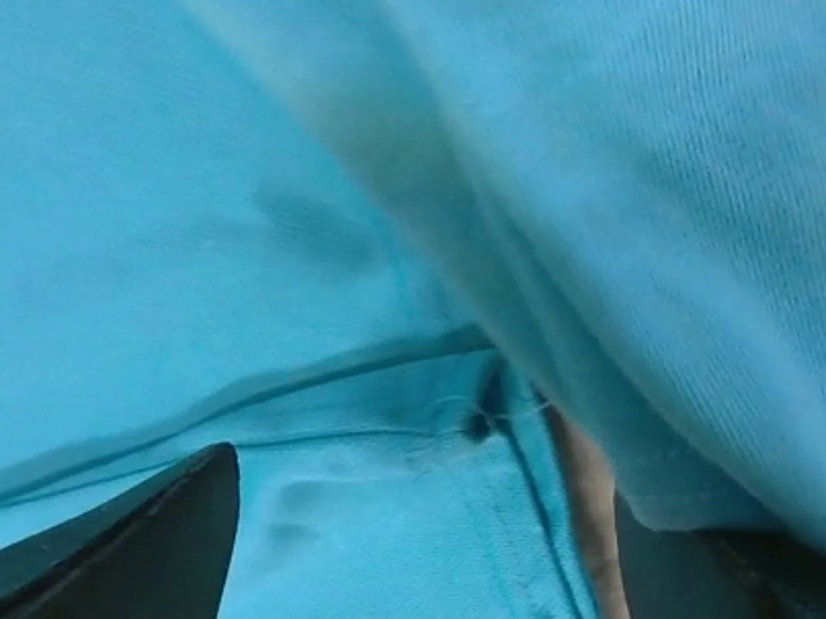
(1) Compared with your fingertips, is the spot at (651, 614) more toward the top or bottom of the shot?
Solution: Bottom.
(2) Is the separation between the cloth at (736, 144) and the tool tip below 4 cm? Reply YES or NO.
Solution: NO.
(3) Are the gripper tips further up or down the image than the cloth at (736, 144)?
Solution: Down.
